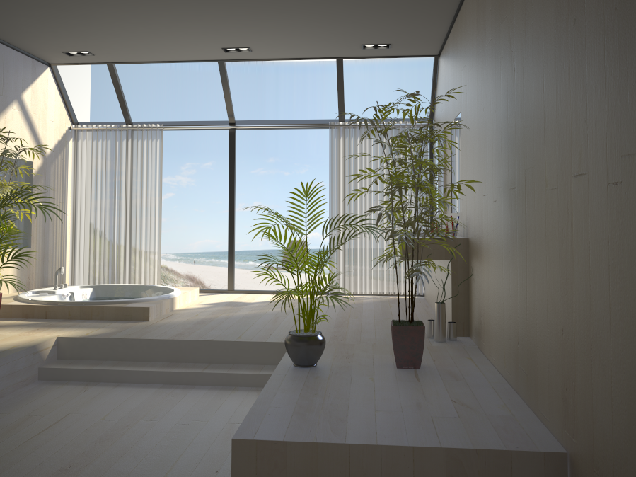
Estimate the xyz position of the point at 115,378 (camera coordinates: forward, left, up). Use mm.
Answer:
(4575, 1459, -1003)

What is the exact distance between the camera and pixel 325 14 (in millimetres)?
5480

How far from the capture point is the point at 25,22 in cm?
567

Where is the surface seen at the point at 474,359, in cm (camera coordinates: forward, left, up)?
(421, -102, -79)

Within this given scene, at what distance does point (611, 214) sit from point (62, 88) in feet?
23.1

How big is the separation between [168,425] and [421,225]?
4.52 metres

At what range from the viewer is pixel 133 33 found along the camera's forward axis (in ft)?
19.8

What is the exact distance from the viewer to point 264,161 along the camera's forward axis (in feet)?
58.9

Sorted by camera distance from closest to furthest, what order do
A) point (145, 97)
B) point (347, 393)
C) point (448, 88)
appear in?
point (347, 393)
point (448, 88)
point (145, 97)

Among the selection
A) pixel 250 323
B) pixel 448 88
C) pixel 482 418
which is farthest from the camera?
pixel 448 88

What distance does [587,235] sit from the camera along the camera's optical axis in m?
2.29

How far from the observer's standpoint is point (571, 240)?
2464 mm

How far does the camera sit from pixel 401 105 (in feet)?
57.5

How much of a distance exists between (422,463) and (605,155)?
55.2 inches

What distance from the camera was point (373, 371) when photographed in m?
3.86

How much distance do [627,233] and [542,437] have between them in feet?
3.86

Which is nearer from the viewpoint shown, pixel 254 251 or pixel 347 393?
pixel 347 393

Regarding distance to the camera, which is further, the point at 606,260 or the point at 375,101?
the point at 375,101

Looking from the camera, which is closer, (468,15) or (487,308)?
(487,308)

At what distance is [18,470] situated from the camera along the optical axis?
2995 mm

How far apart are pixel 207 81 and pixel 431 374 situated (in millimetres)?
15282

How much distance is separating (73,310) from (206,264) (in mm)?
12095

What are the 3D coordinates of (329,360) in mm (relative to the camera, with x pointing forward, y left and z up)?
(4152, -72, -789)
